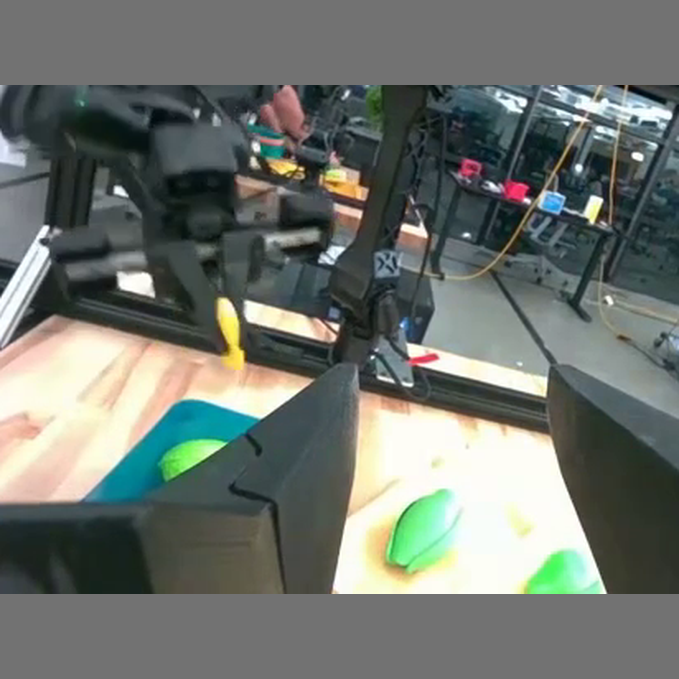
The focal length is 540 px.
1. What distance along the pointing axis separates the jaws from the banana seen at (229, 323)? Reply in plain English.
Roughly 219 millimetres.
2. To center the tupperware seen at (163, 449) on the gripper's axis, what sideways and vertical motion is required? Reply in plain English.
Move the gripper 213 millimetres left and 210 millimetres down.
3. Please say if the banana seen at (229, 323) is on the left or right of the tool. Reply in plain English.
My answer: left.
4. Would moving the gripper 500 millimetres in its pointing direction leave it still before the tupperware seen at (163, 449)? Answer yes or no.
no
